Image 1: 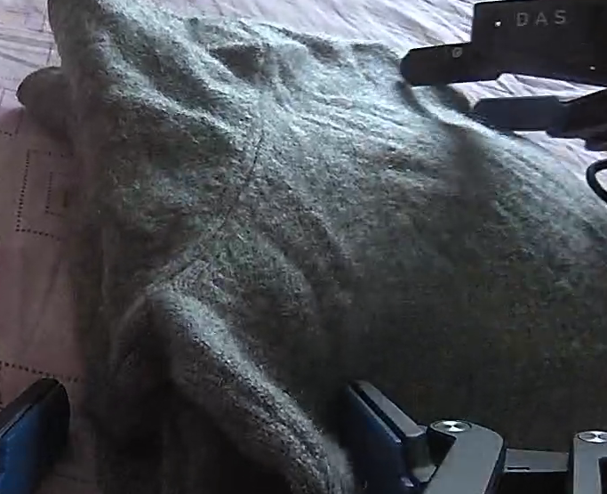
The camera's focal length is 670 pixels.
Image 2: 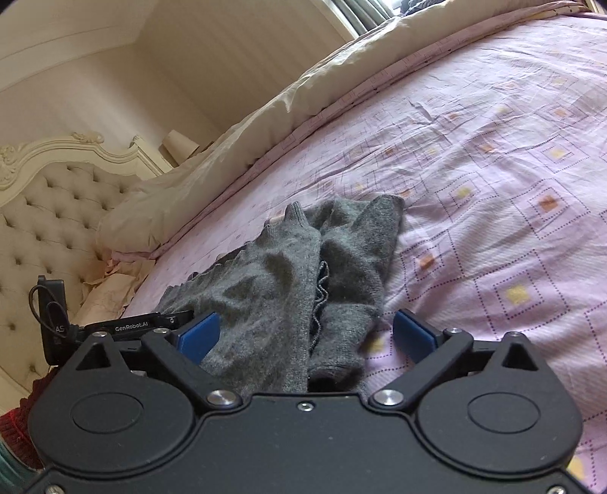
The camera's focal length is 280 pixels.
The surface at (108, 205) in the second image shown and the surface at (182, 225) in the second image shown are 783 mm apart.
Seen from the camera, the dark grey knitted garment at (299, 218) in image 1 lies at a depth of 161 mm.
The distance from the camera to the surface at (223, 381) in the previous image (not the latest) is 113 mm.
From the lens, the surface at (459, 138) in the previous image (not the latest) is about 231 mm away.
